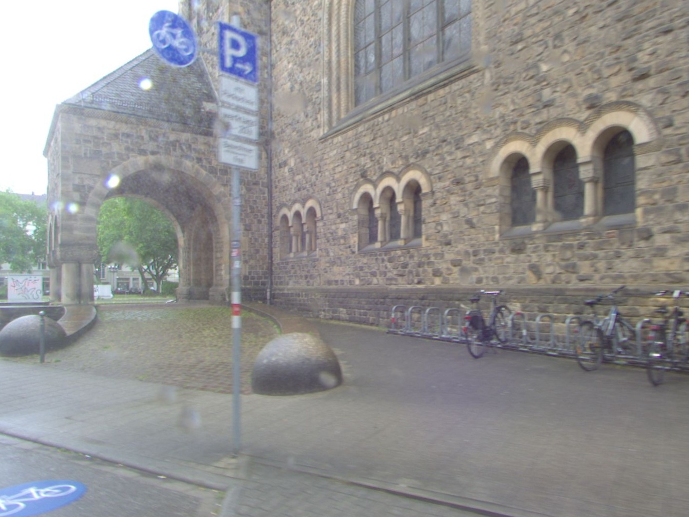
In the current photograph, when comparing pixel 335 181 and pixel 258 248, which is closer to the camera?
pixel 335 181

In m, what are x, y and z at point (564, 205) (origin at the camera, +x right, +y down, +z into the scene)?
(4.28, -0.99, 9.71)

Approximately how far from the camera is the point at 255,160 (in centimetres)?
449

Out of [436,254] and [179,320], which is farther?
[179,320]

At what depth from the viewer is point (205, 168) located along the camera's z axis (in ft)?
61.8

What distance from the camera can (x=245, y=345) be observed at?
10.7 metres

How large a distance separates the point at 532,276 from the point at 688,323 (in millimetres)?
3299

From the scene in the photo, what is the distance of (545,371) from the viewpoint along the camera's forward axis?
7337mm

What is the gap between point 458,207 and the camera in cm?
1157

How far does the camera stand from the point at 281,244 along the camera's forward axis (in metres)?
19.5

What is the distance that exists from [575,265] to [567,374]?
259cm

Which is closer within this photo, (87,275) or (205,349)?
(205,349)

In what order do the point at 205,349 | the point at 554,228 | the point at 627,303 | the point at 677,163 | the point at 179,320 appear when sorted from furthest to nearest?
the point at 179,320 > the point at 205,349 > the point at 554,228 > the point at 627,303 > the point at 677,163

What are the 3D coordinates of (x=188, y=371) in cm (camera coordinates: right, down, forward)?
(-256, 179, 840)

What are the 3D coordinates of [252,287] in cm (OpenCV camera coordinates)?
(-352, 108, 1954)

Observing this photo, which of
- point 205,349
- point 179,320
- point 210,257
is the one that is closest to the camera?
point 205,349

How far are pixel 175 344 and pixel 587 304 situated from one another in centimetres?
820

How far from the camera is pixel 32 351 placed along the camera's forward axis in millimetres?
10516

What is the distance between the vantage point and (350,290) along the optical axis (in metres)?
15.1

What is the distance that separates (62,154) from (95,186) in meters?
1.29

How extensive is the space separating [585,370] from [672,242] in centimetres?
245

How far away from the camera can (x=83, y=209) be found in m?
16.7

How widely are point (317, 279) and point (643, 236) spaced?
1066 cm
